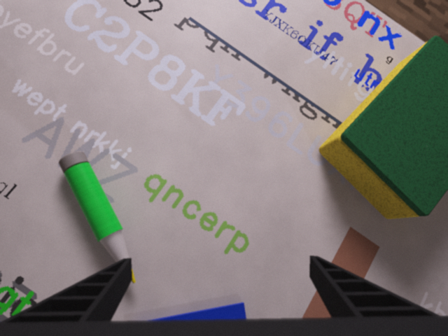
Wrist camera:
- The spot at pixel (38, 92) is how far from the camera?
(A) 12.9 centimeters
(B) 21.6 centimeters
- (B)
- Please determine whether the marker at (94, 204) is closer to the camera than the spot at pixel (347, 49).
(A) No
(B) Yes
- (B)
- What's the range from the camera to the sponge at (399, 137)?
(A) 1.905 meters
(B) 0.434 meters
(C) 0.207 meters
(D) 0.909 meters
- (C)
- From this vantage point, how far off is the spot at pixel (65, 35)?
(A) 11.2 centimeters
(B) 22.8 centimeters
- (B)
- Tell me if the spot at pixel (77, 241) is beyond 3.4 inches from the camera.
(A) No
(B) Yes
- (B)
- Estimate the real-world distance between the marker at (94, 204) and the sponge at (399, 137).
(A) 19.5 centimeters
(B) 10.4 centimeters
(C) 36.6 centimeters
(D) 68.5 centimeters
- (A)
